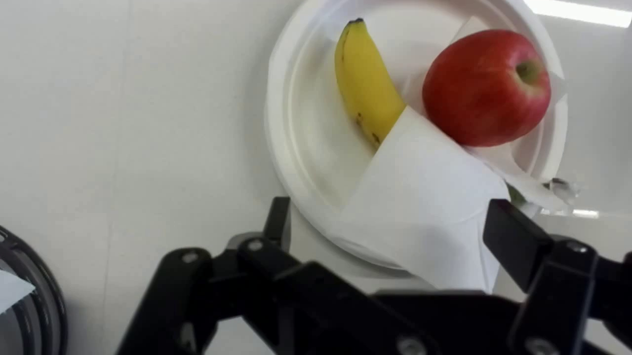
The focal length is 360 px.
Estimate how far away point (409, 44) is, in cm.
27.1
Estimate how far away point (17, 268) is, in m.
0.225
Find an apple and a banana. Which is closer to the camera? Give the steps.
Apple: at (486, 91), depth ≈ 21.0 cm
Banana: at (374, 102), depth ≈ 23.8 cm
Comparison: 21.0 < 23.8
Closer to the camera: apple
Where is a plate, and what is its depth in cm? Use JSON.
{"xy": [321, 151], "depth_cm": 26.4}
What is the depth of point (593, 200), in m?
0.295
